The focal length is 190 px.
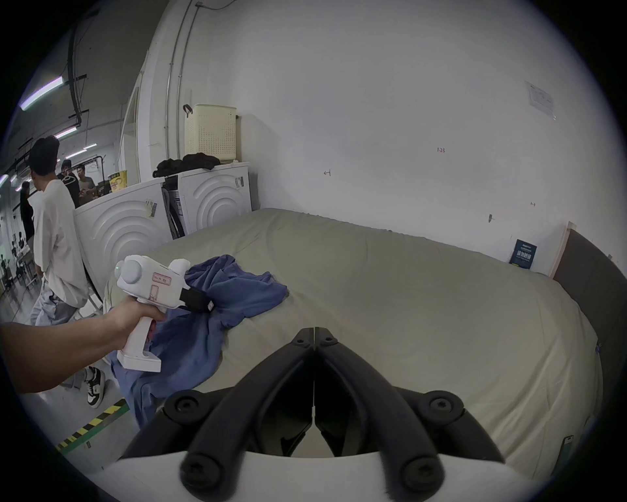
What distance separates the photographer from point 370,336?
1.148 feet

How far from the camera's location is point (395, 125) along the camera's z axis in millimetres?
759

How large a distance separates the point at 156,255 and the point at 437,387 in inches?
40.80

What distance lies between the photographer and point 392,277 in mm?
539

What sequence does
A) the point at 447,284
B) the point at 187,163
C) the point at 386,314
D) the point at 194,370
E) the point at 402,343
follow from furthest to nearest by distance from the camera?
the point at 187,163 > the point at 447,284 > the point at 386,314 > the point at 402,343 > the point at 194,370

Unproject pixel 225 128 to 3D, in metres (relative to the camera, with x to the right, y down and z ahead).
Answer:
(-0.686, -0.952, 1.129)

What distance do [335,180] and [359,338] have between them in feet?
3.099

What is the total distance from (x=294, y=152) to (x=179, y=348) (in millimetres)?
1219

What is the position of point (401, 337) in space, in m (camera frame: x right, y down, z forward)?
(0.188, 0.183, 0.339)

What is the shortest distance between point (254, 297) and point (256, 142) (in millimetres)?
1319

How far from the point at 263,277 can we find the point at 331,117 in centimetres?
98.0

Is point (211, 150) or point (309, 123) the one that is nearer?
point (309, 123)

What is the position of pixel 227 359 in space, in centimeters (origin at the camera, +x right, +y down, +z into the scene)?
(-16.5, 20.7, 29.3)

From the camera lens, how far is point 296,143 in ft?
3.597

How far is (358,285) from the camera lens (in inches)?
19.97

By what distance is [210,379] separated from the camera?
248 millimetres

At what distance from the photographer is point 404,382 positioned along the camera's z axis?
0.248 m

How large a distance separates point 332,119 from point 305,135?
21.1cm

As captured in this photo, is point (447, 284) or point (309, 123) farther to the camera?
point (309, 123)

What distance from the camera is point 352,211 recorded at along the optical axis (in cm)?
108.9

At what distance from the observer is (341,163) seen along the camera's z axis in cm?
100.7

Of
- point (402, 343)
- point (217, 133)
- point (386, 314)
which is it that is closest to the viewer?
point (402, 343)

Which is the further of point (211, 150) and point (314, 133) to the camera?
point (211, 150)
